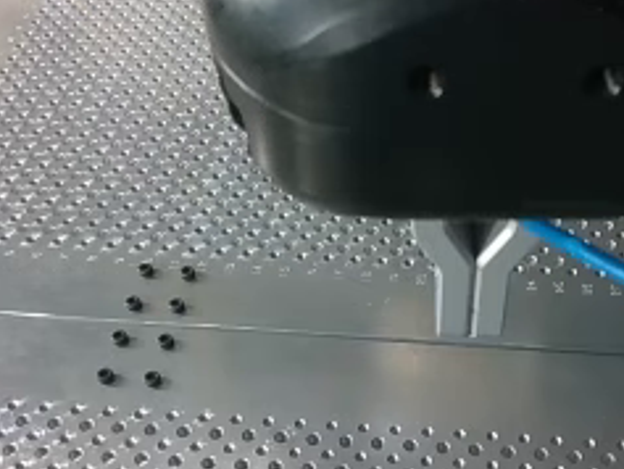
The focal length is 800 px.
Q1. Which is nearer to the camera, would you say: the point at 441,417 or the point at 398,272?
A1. The point at 441,417

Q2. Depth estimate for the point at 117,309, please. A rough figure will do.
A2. 23 inches

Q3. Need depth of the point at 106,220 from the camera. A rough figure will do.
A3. 25 inches

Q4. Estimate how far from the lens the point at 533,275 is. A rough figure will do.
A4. 22 inches

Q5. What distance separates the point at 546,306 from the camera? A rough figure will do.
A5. 21 inches

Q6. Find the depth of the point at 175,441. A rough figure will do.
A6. 20 inches

